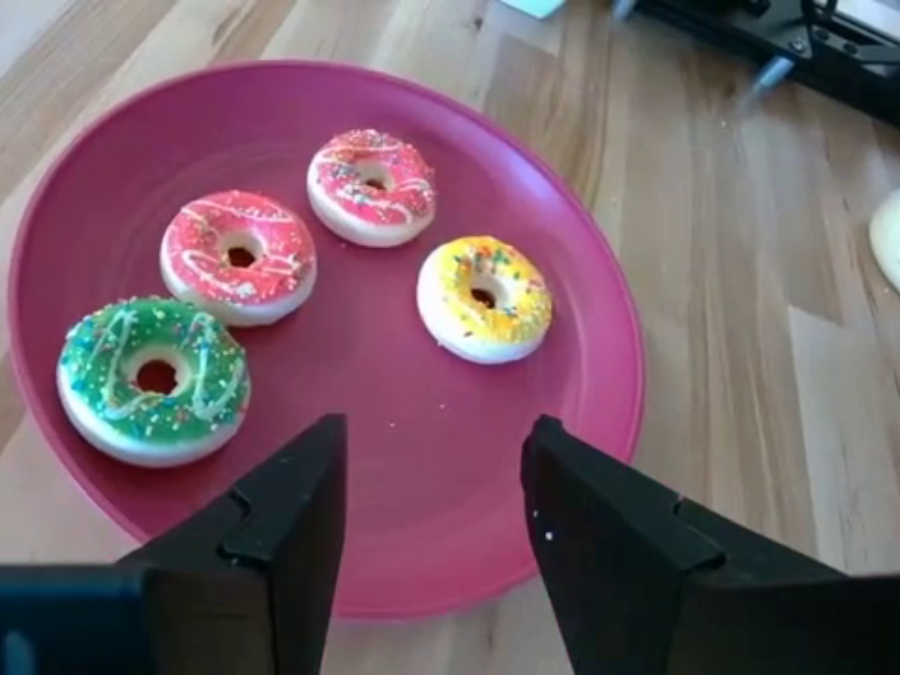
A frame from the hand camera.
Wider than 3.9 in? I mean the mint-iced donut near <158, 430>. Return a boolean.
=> false
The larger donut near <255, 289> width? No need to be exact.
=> Maybe 2 in.
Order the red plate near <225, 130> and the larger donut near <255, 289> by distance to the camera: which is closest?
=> The larger donut is nearer the lens.
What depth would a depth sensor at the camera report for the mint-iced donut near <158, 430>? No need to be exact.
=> 6 in, roughly.
